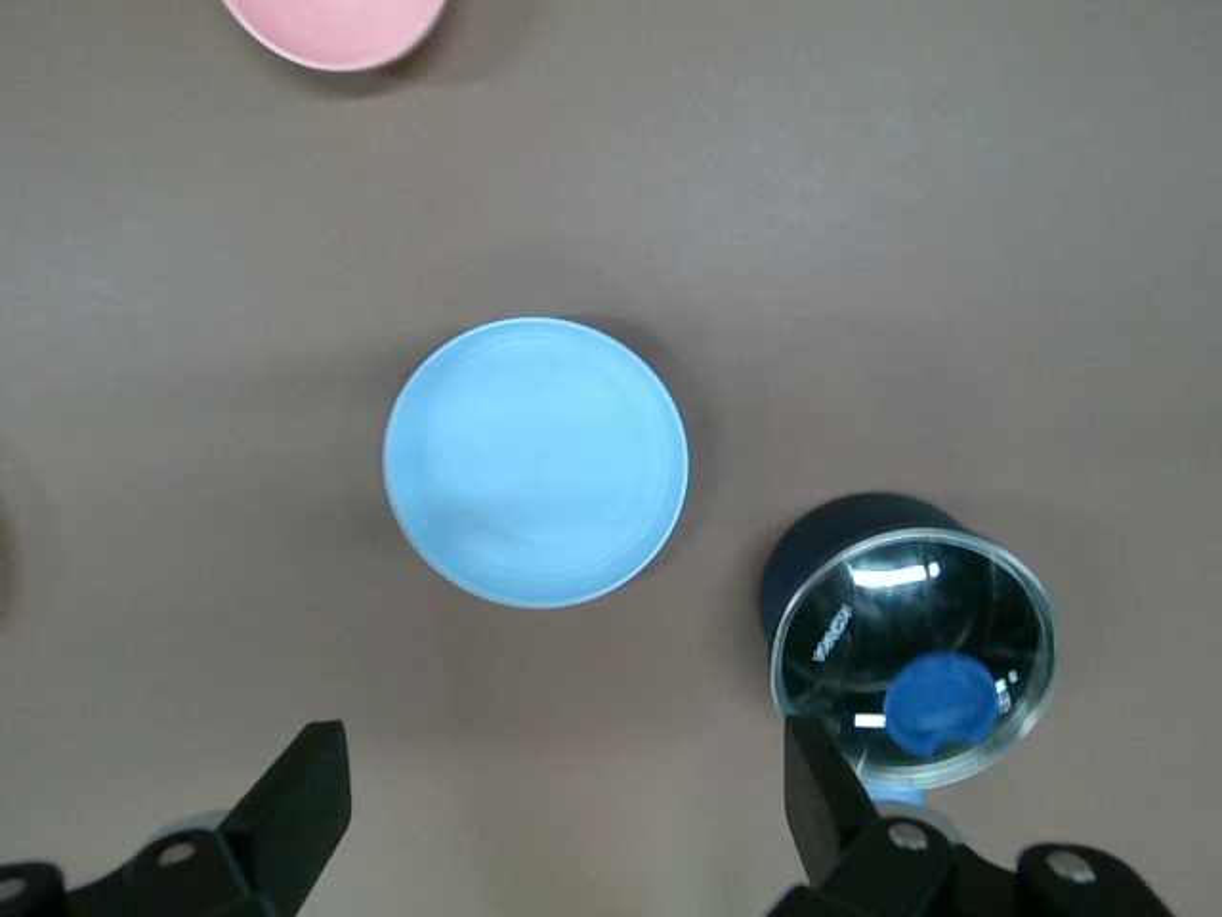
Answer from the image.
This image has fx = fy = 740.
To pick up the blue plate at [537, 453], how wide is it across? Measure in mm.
About 203 millimetres across.

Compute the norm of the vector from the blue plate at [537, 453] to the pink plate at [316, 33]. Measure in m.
Around 0.288 metres.

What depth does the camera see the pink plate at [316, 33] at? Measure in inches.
Around 17.1 inches.

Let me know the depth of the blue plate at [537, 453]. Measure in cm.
About 50.9 centimetres.

